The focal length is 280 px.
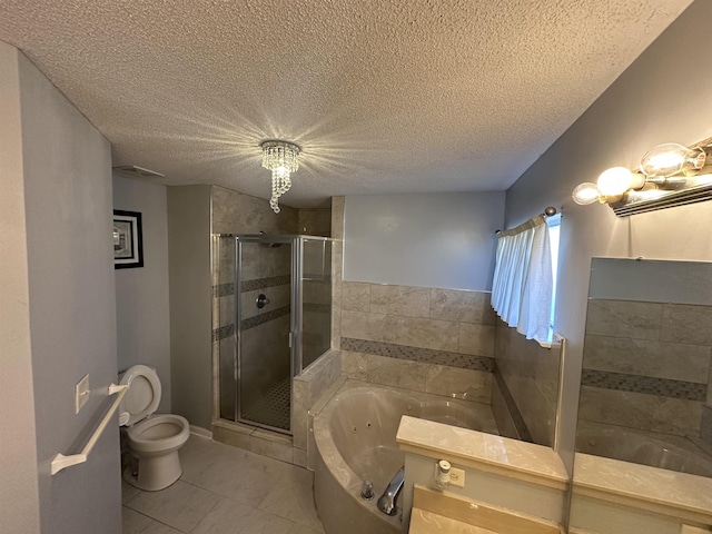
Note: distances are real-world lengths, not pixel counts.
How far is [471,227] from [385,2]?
7.21 feet

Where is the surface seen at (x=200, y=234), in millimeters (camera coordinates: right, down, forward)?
(-1384, -293, 2473)

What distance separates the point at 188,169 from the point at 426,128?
1.67 m

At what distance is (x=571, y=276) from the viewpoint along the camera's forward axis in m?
1.12

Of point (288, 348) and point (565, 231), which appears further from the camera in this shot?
point (288, 348)

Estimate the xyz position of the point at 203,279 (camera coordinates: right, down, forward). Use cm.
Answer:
(-138, 12, 250)

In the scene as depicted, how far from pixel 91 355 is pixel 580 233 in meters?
2.11

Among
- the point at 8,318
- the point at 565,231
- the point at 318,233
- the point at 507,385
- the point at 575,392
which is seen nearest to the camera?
the point at 8,318

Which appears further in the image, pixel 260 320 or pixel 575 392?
pixel 260 320

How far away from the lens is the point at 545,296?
1273 millimetres

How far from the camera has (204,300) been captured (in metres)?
2.50

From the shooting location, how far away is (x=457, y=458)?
1176mm

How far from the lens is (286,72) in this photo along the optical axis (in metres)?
0.86

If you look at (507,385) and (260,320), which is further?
(260,320)

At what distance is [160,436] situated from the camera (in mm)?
2215

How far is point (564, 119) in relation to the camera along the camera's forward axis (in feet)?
3.70

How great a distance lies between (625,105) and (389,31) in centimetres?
75

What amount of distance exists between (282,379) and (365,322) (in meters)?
1.13

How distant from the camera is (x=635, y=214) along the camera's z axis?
764 mm

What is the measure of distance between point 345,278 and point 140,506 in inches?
90.6

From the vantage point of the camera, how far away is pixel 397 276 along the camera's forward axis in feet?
9.09

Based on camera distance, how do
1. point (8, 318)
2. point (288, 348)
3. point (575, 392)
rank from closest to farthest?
point (8, 318) < point (575, 392) < point (288, 348)

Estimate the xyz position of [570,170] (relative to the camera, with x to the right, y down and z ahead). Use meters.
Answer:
(0.91, -0.41, 1.18)
